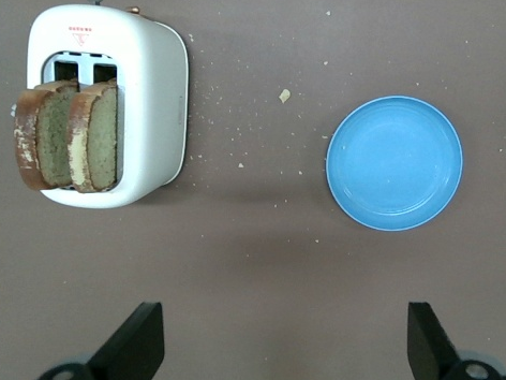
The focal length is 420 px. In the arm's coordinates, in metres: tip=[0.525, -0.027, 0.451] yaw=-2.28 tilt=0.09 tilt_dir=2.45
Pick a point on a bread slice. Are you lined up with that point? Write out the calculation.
Bread slice: at (42, 114)
Where the gripper would land: (305, 140)
Error right in the picture ≈ -0.238 m
Error up in the picture ≈ 0.062 m
Picture right, in the arm's axes = (cos(yaw), sin(yaw)) = (cos(-2.28), sin(-2.28)) = (-0.651, -0.759)
Picture up, in the arm's axes = (-sin(yaw), cos(yaw)) = (0.759, -0.651)
Move = error right × picture right + error up × picture up = -0.238 × (-0.651, -0.759) + 0.062 × (0.759, -0.651) = (0.202, 0.140) m
New position = tip + move = (0.525, -0.027) + (0.202, 0.140) = (0.727, 0.113) m
Length of the move = √(0.202² + 0.140²) = 0.246 m
Lined up (within 0.02 m)? 0.246 ≥ 0.02, so no
